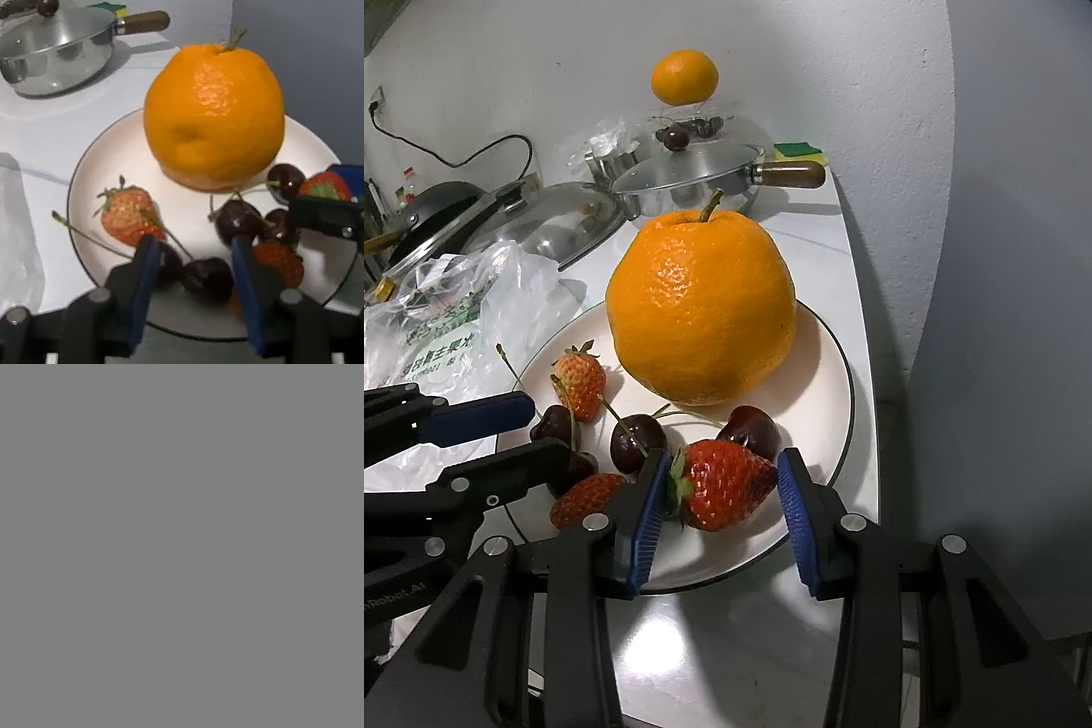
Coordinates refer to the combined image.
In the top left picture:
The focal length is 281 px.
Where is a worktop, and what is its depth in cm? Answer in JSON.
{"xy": [120, 84], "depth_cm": 30.9}
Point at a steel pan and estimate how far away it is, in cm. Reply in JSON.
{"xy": [56, 56], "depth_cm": 24.8}
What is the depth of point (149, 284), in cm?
9.4
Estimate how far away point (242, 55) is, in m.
0.153
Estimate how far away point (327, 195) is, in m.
0.136
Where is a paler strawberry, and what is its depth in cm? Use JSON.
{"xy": [127, 214], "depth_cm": 14.9}
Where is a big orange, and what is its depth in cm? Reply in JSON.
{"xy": [214, 116], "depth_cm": 14.2}
